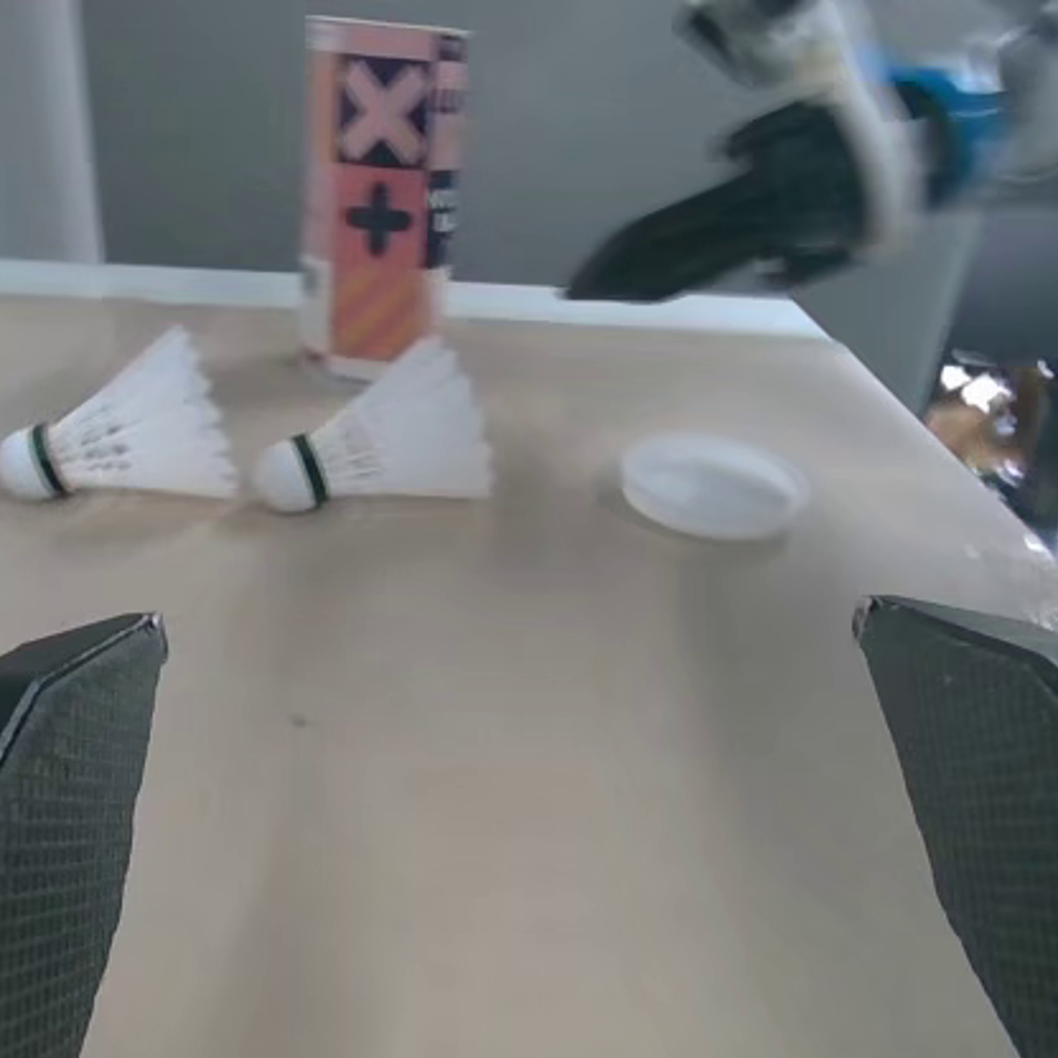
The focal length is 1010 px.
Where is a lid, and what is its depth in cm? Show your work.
Position in the image: (713, 487)
Endpoints: (619, 474), (806, 501)
Apparent size = √((806 − 619)² + (501 − 474)²) = 189 px
Actual size ≈ 7.1 cm
Depth = focal length × actual size ÷ apparent size = 1010 × 7.1 ÷ 189 = 37.9 cm
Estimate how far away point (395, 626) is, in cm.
29.9
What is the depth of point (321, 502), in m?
0.339
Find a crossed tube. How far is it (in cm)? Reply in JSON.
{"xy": [382, 192], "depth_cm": 42.7}
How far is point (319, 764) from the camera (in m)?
0.243
